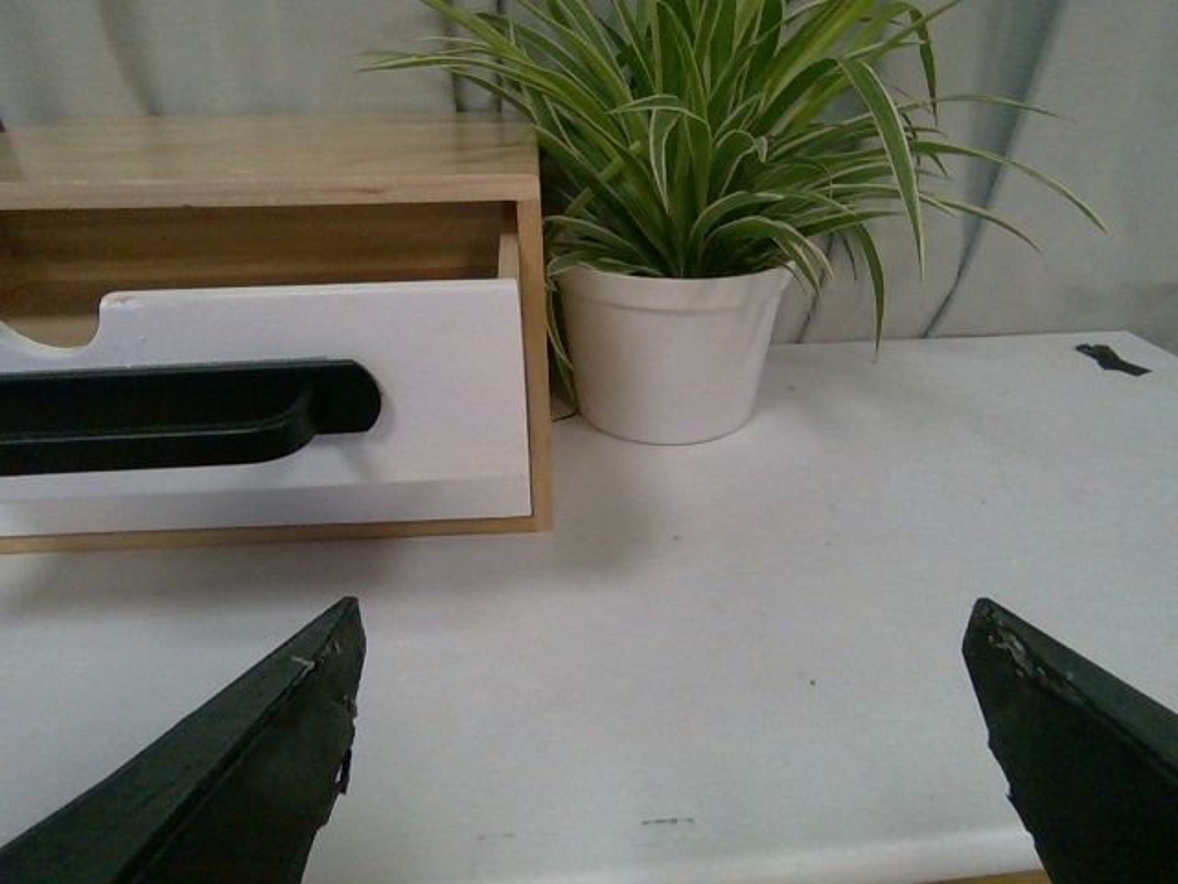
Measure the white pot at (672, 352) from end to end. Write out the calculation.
Actual size ~ 14.0 cm
Edge pixels: (568, 354), (764, 356)
Size in the image = sqrt((764 - 568)**2 + (356 - 354)**2) = 196 px
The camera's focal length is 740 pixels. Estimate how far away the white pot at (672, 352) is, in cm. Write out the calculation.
Distance from the camera = focal length * actual size / size in the image = 740 * 14.0 / 196 = 52.9 cm
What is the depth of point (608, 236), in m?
0.483
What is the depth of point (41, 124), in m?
0.526
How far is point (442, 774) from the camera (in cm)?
30.9
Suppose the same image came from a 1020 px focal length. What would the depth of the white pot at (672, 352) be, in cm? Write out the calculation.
Distance from the camera = focal length * actual size / size in the image = 1020 * 14.0 / 196 = 72.9 cm
